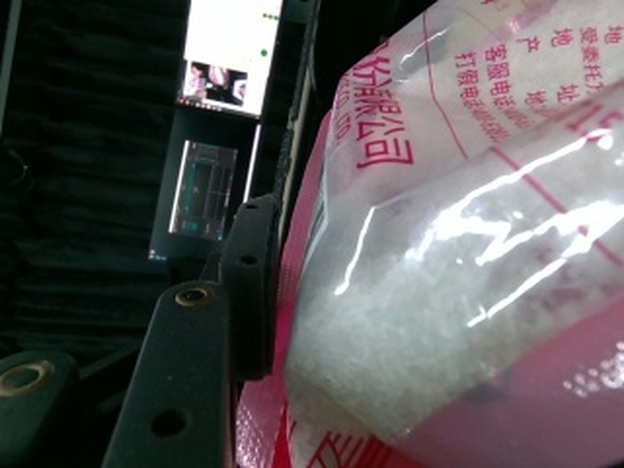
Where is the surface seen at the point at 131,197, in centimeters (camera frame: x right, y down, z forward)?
(-92.3, -18.4, 214.9)

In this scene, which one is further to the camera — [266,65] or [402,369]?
[266,65]

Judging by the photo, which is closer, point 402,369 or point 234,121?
point 402,369

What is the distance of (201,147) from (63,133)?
88.2 centimetres

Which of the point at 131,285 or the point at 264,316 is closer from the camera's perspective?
the point at 264,316

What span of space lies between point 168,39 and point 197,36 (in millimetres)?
503

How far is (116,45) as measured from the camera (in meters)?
2.075

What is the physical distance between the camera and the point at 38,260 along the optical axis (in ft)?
7.045

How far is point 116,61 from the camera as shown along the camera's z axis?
6.828ft

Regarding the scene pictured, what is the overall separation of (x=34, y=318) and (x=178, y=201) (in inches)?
45.28

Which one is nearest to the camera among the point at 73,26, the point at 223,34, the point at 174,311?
the point at 174,311

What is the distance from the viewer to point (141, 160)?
213.8 cm

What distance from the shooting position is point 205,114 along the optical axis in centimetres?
173.4

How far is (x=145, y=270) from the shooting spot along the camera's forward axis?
219.3 cm

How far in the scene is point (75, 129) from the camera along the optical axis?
6.876 feet

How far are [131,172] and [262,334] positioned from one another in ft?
7.450

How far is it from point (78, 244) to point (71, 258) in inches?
3.24

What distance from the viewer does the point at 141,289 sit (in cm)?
220.1

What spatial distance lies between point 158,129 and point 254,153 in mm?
674

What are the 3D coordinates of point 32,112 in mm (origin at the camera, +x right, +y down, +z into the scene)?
(-1394, -607, 2073)

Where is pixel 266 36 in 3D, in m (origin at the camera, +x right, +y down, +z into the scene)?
(-0.188, -0.808, 1.723)

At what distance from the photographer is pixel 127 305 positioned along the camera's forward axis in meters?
2.203

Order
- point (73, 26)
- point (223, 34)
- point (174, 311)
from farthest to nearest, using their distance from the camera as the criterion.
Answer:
point (73, 26), point (223, 34), point (174, 311)
